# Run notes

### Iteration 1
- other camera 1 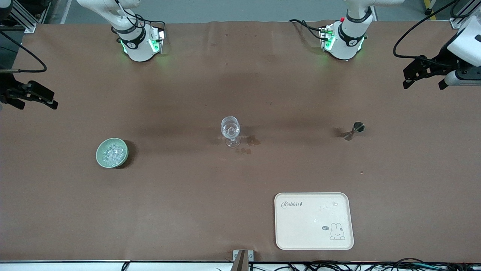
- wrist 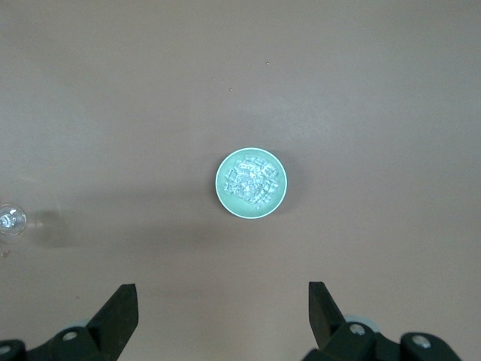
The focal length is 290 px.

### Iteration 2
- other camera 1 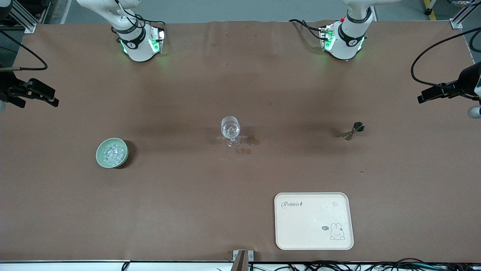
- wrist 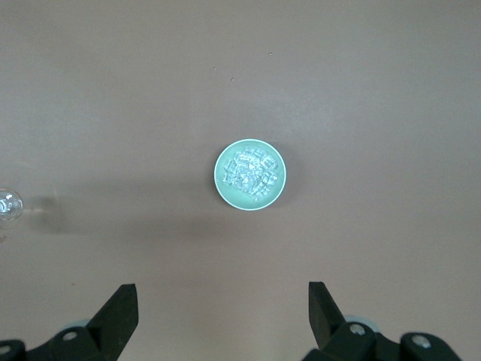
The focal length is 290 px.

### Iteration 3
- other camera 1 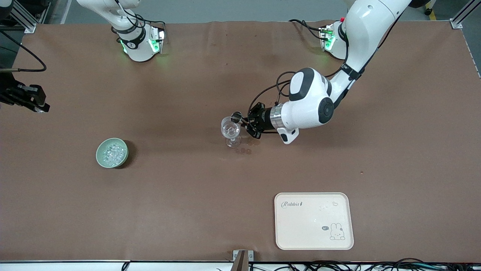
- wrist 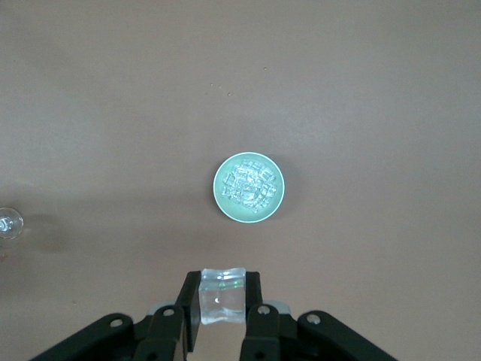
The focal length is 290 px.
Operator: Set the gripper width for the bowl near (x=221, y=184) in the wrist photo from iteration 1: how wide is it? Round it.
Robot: 14 centimeters
